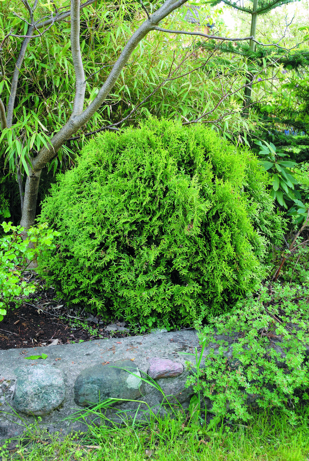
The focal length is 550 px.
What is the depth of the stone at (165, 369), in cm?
238.0
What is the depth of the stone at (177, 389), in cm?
234.0
